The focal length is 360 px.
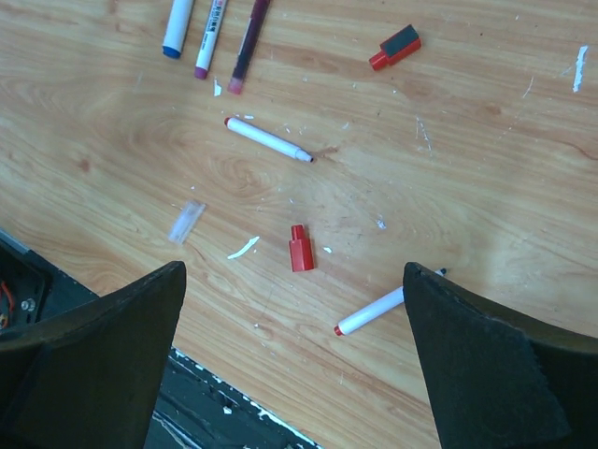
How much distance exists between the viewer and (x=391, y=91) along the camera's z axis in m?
0.250

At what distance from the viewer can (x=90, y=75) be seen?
37.2cm

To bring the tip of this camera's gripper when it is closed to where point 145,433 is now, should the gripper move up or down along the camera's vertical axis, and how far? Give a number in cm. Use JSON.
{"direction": "down", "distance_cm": 4.6}

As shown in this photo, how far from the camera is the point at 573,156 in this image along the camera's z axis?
8.19 inches

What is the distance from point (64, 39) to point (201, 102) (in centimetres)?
20.7

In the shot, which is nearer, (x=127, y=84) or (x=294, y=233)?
(x=294, y=233)

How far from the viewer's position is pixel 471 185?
0.229m

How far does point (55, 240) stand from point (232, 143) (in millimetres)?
242

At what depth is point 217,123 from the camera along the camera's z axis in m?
0.308

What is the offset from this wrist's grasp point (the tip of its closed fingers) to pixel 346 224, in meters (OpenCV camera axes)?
(0.042, -0.018, 0.112)

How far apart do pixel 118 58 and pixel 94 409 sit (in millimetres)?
365

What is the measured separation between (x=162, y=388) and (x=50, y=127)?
30.4cm

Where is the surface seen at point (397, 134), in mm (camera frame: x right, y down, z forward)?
(69, -60, 248)

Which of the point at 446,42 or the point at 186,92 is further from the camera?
the point at 186,92

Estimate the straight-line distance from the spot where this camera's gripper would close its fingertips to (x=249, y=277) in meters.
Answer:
0.149

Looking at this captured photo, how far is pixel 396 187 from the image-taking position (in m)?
0.248

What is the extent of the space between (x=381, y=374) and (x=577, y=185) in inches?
6.63

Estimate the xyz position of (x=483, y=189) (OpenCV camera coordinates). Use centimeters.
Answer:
(11.7, -2.0, 22.6)

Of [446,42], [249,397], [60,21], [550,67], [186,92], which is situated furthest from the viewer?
[60,21]

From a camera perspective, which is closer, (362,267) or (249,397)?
(362,267)

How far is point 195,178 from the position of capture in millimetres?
316

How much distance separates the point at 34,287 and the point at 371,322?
0.366 meters

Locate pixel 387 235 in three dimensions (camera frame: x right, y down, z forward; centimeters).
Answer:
(6.2, 0.9, 25.0)

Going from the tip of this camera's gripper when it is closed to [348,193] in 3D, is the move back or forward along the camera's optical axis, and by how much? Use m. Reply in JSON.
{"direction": "forward", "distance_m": 0.112}

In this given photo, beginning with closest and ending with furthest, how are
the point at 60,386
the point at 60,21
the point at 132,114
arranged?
1. the point at 60,386
2. the point at 132,114
3. the point at 60,21

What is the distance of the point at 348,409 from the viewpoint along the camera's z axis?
0.259 m

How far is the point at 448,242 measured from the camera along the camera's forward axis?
23.4cm
